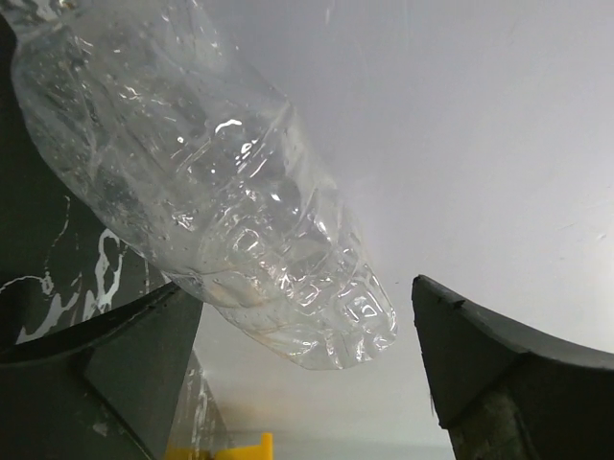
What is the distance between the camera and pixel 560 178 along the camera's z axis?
0.543ft

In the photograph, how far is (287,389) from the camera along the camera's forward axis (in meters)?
0.382

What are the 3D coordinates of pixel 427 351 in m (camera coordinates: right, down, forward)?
(0.040, 0.040, 0.126)

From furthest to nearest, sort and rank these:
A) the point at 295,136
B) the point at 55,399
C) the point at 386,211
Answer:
the point at 386,211 > the point at 295,136 > the point at 55,399

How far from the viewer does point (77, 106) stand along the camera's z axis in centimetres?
9.6

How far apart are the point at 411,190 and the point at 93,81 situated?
0.128m

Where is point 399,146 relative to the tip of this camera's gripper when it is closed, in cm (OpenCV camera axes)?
(3.9, -5.5, 0.2)

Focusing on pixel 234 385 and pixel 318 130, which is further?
pixel 234 385

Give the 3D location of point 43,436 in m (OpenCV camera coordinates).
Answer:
(-0.046, 0.036, 0.065)

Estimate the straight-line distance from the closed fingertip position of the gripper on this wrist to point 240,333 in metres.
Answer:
0.149

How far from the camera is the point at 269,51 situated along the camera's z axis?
121 millimetres

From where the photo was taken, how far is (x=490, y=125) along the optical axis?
0.144m

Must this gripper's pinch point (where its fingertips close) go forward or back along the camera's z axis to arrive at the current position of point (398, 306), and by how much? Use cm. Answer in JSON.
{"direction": "forward", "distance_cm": 10.0}

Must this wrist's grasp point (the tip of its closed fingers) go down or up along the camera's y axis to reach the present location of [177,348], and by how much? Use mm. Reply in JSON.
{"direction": "down", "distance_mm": 19}

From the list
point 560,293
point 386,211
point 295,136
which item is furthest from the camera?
point 560,293

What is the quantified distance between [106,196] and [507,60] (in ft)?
0.447

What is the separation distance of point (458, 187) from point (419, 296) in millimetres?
61

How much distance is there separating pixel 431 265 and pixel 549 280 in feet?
0.266

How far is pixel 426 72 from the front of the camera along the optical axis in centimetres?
12.7

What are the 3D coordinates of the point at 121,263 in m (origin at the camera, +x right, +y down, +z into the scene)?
(-0.077, 0.012, 0.153)

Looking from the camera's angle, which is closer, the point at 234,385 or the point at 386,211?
the point at 386,211

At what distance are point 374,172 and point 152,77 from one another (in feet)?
0.309

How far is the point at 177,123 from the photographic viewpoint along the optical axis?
115mm

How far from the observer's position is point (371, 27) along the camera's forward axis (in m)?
0.116

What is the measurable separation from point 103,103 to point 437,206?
5.61 inches

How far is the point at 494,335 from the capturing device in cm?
8.5
